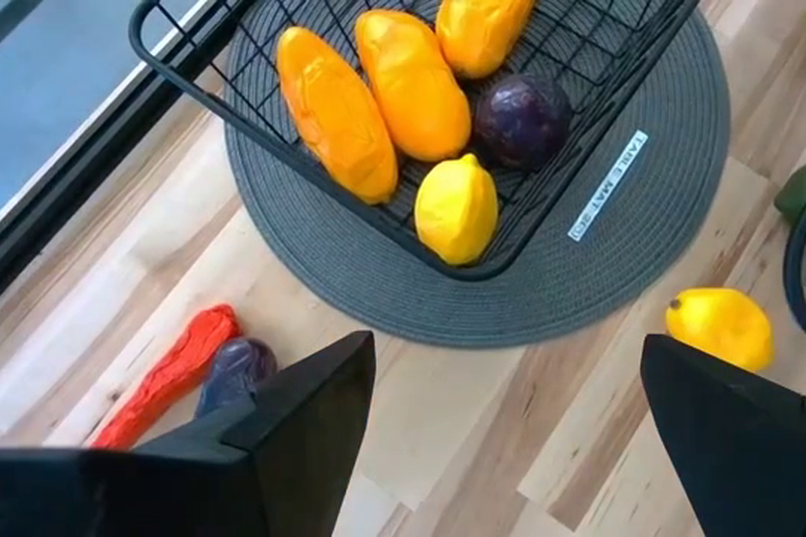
Q: Within the frame, could more equal-width items be lined up side by side to the left of the basket at 593,60 than to its right?
A: Yes
Q: Suppose the plum gets packed so it sits right over the red chili at 170,372. In the photo, does the plum move right or left?
A: Left
Q: To swap the red chili at 170,372 and the plum, which way should someone at the camera slide the red chili at 170,372, right or left?
A: Right
